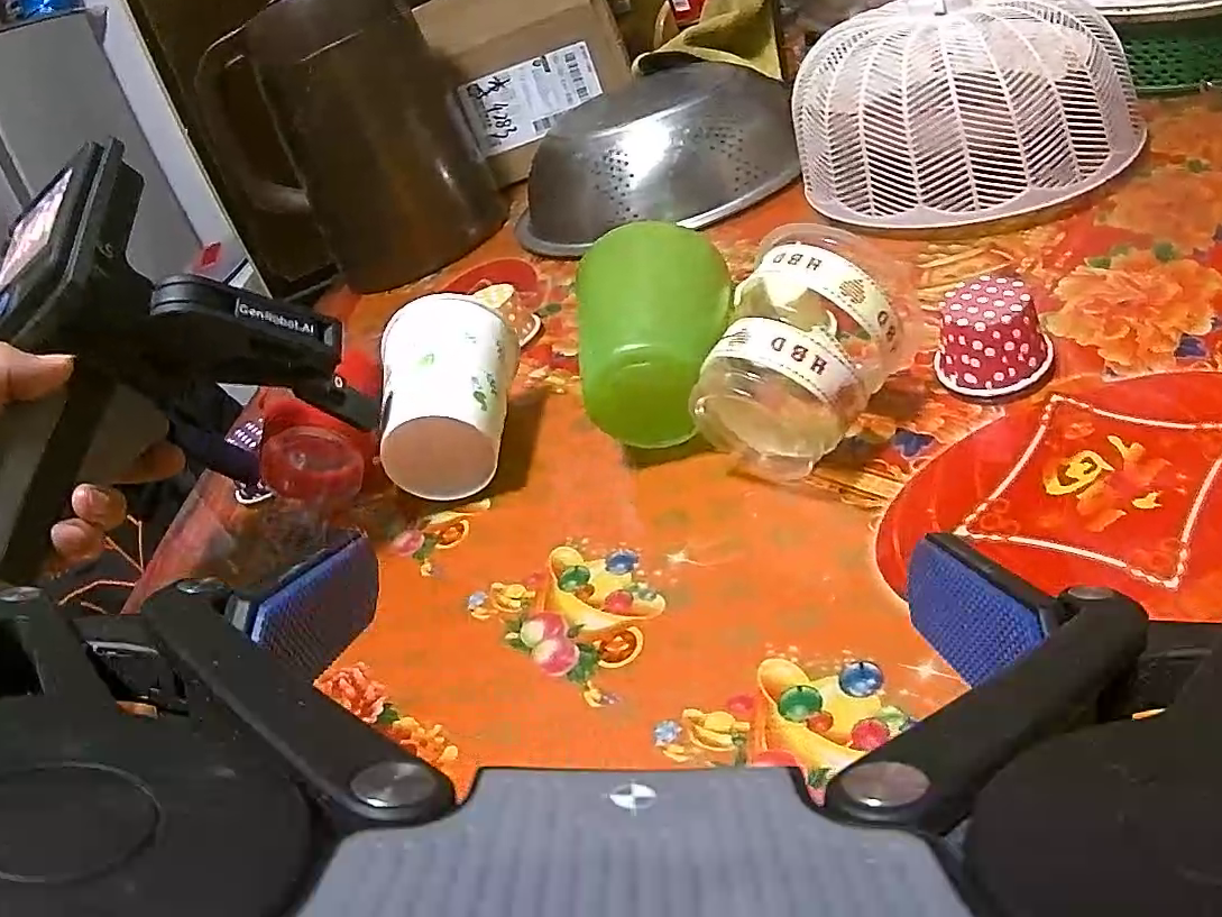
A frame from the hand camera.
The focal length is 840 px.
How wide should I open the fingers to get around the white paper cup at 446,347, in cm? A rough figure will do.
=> 6 cm
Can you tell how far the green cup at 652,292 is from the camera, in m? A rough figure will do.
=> 0.35 m
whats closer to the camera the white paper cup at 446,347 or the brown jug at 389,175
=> The white paper cup
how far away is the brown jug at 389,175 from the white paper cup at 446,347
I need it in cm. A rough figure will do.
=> 32 cm
